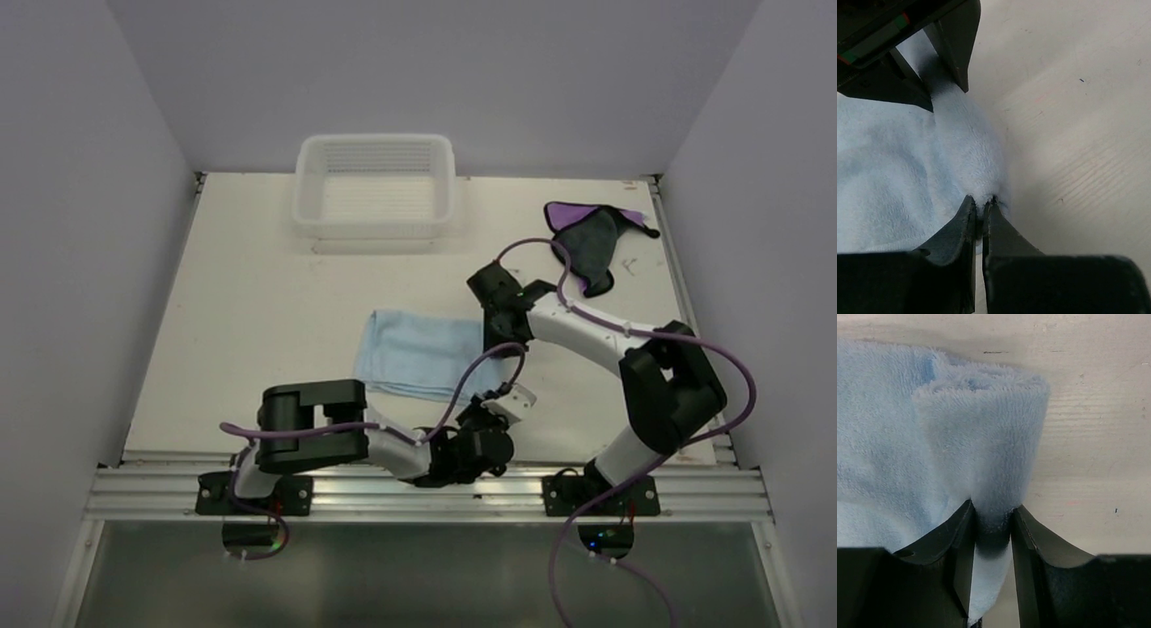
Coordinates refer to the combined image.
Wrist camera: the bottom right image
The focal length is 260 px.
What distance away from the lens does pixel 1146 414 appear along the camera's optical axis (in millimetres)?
155

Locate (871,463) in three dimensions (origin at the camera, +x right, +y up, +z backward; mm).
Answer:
(-76, 5, -160)

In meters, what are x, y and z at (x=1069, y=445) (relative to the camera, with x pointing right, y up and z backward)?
(0.049, 0.016, -0.166)

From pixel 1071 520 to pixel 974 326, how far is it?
146 millimetres

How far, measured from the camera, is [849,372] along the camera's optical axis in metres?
0.138

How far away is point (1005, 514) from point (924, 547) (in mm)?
65

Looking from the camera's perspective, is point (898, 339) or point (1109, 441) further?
point (1109, 441)

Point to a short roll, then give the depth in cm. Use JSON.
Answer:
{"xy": [990, 412], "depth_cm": 12.5}

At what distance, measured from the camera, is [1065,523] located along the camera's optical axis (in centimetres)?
19.7

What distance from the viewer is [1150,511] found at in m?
0.191

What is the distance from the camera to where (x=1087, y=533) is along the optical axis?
7.94 inches

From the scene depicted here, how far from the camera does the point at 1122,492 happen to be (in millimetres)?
183

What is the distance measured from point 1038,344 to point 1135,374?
5.8 centimetres

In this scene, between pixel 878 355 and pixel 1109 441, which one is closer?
pixel 878 355

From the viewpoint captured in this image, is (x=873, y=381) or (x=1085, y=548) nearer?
(x=873, y=381)

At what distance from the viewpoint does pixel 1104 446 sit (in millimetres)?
166

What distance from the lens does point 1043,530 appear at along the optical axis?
0.316 feet
